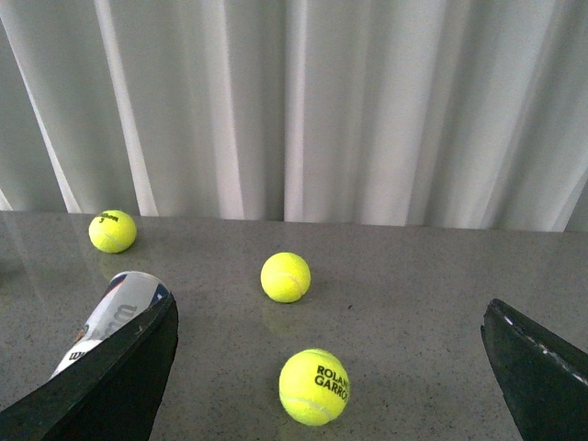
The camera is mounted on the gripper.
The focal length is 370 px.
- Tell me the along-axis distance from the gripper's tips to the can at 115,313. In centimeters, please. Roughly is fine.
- 20 centimeters
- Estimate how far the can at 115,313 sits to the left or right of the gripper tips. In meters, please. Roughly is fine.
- 0.19 meters left
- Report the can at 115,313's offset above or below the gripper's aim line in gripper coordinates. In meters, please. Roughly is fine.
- 0.19 meters down
